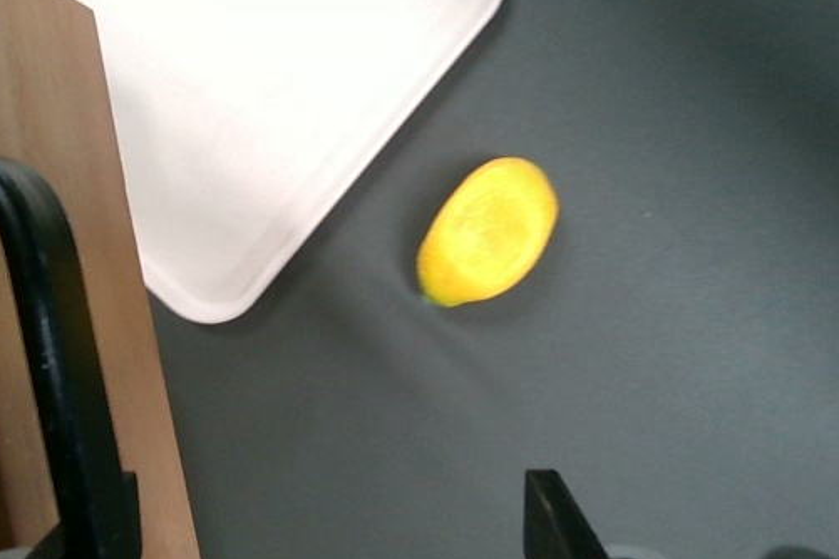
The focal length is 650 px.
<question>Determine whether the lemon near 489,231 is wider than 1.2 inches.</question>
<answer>Yes.</answer>
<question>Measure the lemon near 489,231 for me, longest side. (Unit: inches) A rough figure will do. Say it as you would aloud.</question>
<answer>Three inches.</answer>
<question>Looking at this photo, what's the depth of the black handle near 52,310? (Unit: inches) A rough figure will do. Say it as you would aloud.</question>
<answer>Four inches.</answer>
